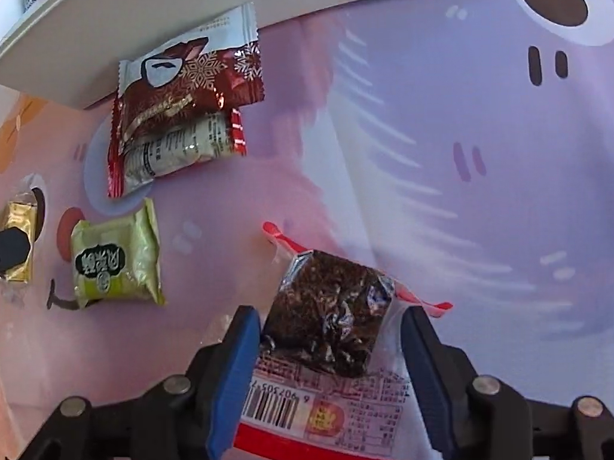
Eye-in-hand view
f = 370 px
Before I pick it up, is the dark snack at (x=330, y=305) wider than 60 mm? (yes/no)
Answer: no
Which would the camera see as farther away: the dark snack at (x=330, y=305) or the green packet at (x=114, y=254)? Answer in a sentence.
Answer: Between the dark snack at (x=330, y=305) and the green packet at (x=114, y=254), the object deeper in the scene is the green packet.
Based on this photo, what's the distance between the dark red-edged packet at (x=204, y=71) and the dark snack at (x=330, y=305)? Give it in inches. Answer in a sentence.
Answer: The real-world distance between the dark red-edged packet at (x=204, y=71) and the dark snack at (x=330, y=305) is approximately 4.1 in.
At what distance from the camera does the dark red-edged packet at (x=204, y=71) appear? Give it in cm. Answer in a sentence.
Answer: In this image, the depth of the dark red-edged packet at (x=204, y=71) is roughly 13.6 cm.
